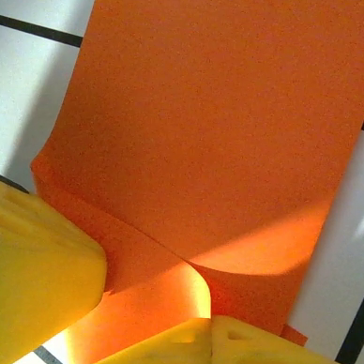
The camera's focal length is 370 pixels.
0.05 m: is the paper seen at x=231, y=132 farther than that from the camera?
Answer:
yes
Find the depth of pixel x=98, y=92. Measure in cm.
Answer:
12.6 cm
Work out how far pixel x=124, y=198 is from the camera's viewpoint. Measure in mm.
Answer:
114 mm
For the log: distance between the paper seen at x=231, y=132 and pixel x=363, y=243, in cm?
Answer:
4.4 cm
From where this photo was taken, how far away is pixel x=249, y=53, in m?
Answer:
0.102 m
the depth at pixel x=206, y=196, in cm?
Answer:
10.2 cm
